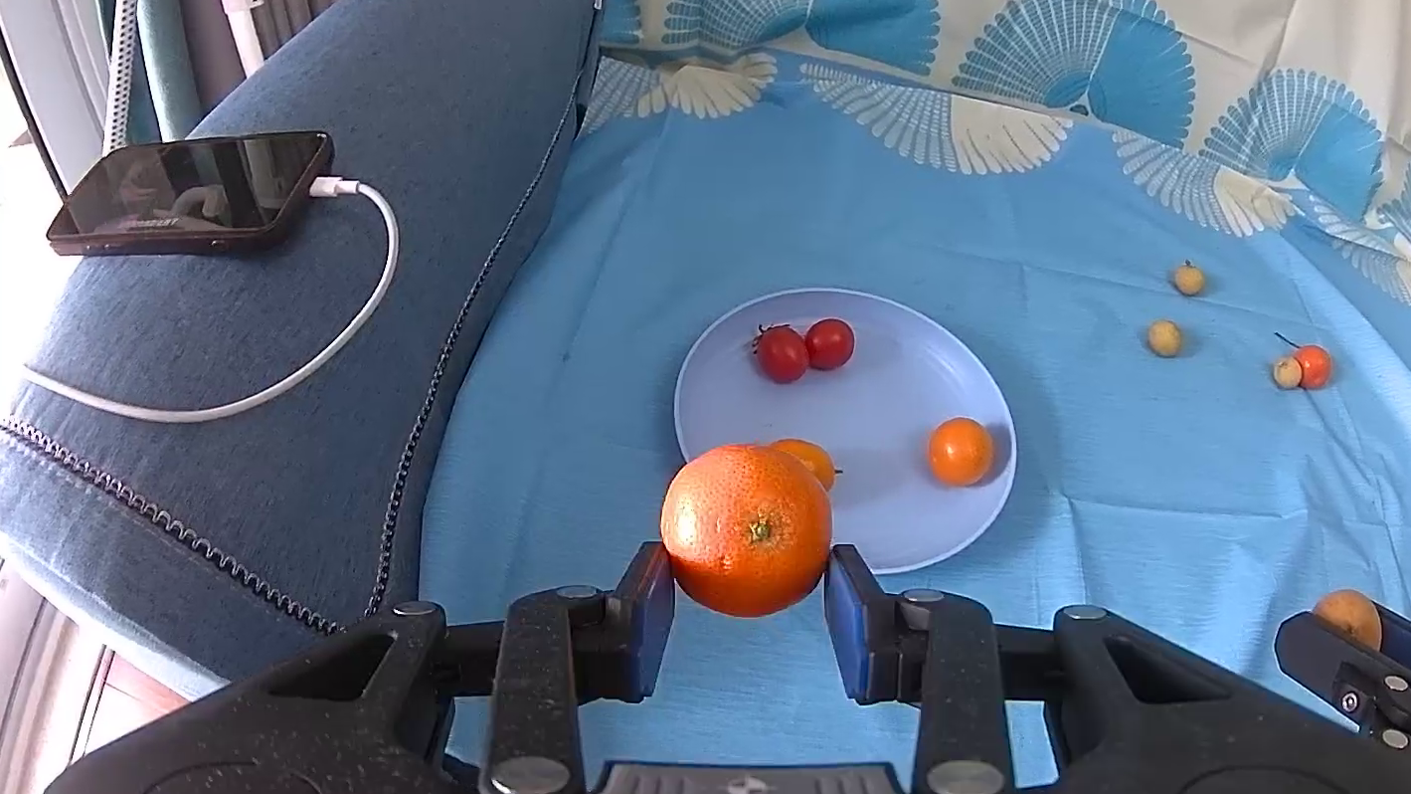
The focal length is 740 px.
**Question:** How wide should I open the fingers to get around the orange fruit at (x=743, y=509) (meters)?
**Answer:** 0.033 meters

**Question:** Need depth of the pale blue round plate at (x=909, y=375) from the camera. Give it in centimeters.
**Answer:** 45.8 centimeters

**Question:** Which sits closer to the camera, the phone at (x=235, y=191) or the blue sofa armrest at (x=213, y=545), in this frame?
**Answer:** The blue sofa armrest

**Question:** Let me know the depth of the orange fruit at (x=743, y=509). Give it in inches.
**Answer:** 5.4 inches

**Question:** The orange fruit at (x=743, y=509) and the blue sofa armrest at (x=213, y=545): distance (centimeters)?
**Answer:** 21.0 centimeters

